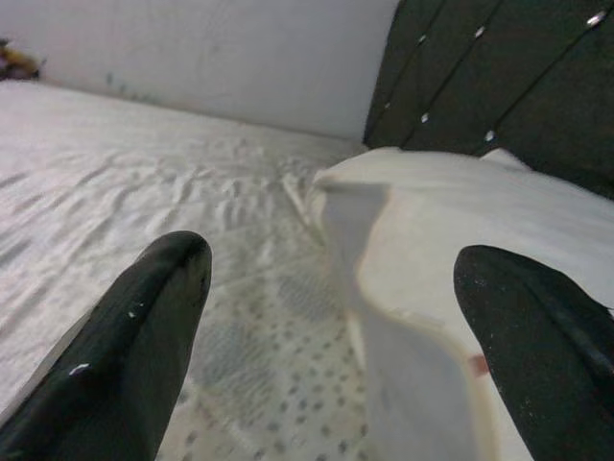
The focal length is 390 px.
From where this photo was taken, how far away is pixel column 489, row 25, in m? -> 0.737 m
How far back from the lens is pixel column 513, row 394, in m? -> 0.079 m
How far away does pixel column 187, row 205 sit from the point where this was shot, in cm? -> 58.3 cm
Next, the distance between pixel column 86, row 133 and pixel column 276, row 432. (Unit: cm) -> 79.1 cm
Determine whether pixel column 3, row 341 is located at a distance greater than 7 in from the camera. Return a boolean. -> true
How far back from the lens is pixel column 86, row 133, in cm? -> 81.7 cm
